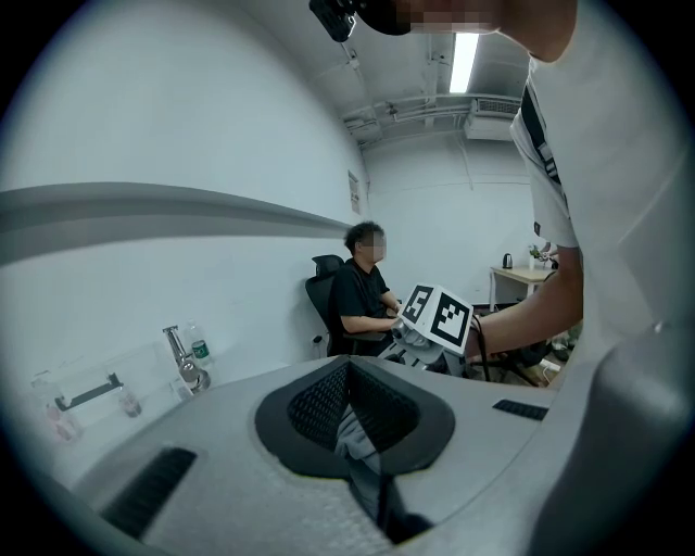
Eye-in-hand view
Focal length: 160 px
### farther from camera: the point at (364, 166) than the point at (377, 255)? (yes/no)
yes

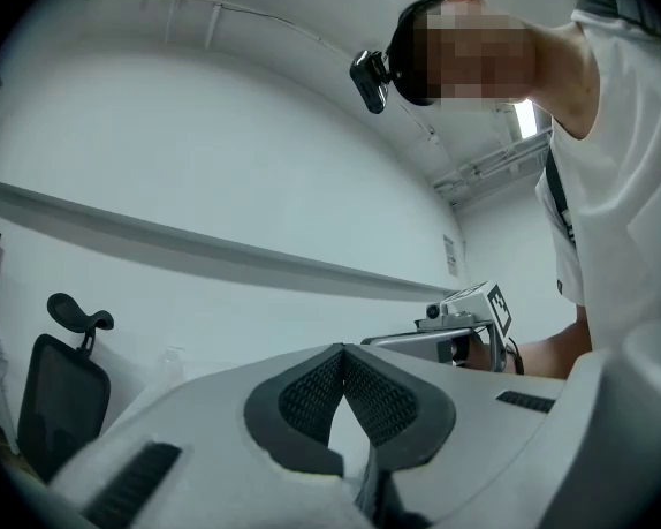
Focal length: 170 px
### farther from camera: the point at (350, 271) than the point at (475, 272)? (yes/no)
no

